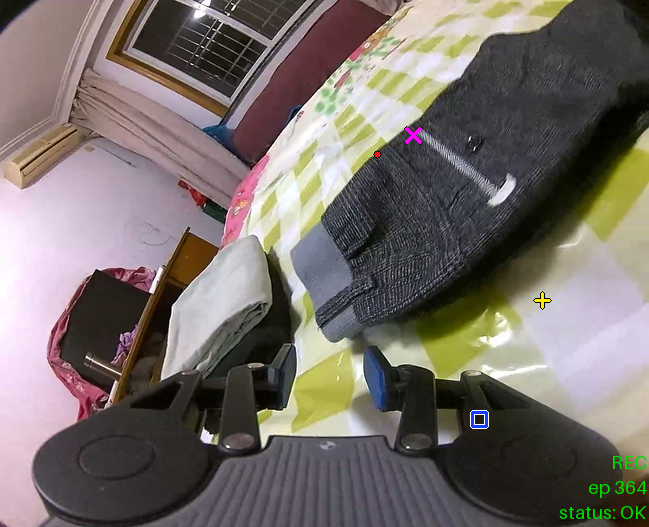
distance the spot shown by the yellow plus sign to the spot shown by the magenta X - 6.9 inches
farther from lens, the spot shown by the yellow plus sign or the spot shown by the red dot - the spot shown by the red dot
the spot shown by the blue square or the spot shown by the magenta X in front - the spot shown by the blue square
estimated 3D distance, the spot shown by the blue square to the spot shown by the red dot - 9.0 inches
